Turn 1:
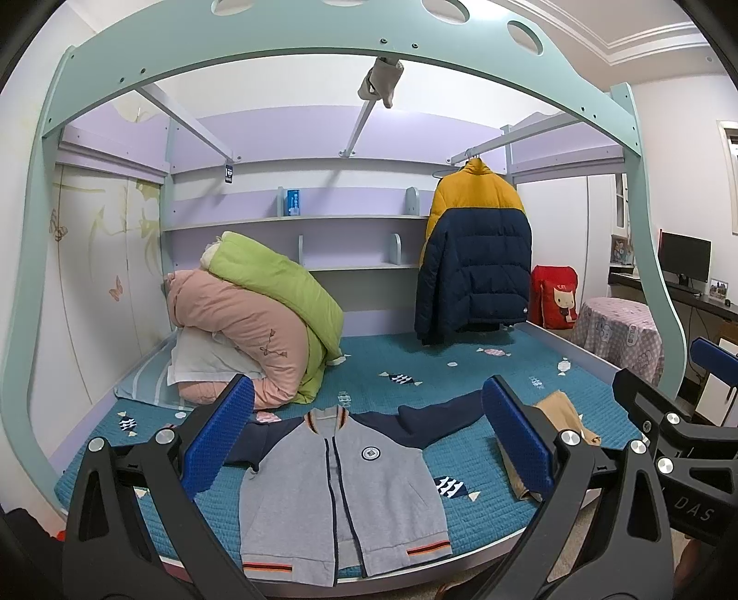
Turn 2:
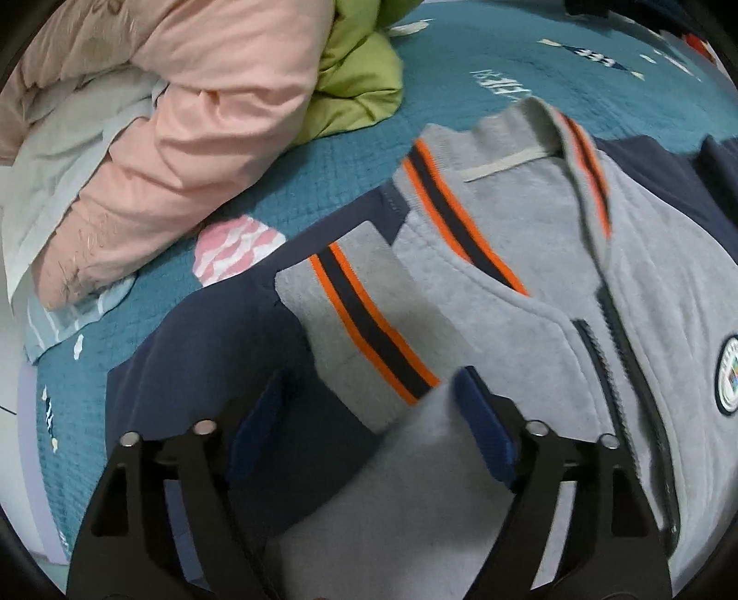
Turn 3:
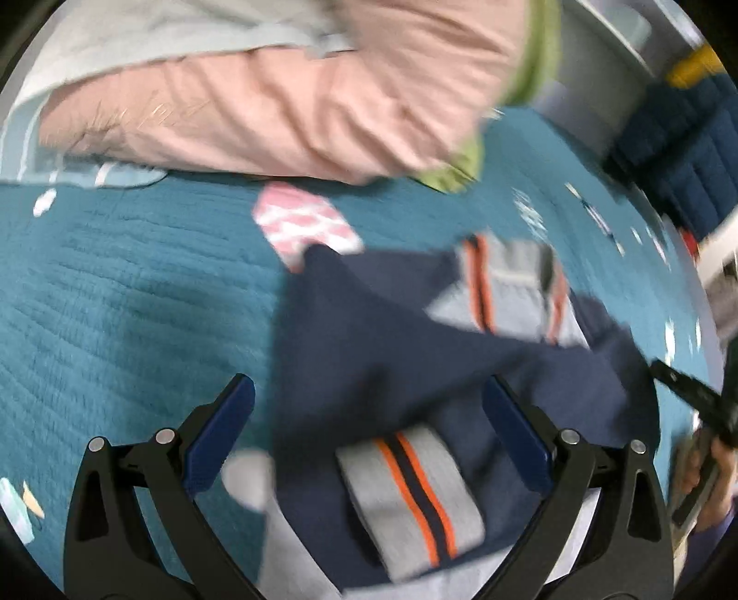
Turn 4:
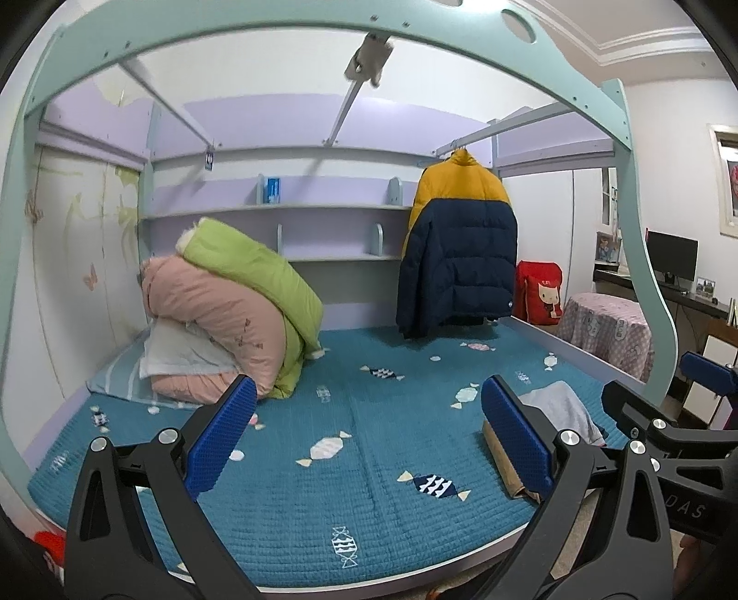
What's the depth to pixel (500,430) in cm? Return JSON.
{"answer_cm": 9.4}
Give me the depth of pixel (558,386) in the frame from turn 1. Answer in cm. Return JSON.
{"answer_cm": 89.1}
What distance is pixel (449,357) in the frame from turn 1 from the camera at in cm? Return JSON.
{"answer_cm": 122.7}
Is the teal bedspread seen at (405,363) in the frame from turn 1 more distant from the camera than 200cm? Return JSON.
{"answer": false}
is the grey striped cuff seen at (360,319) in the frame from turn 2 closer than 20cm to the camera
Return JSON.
{"answer": true}
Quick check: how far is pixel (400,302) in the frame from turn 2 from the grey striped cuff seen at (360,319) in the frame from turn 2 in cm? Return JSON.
{"answer_cm": 1.9}
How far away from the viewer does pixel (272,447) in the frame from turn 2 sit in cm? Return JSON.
{"answer_cm": 10.3}
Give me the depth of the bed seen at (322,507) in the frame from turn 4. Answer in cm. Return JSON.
{"answer_cm": 45.3}
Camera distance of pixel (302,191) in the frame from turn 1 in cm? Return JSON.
{"answer_cm": 127.0}
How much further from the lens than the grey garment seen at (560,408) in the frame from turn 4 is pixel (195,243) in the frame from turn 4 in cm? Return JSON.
{"answer_cm": 22.7}
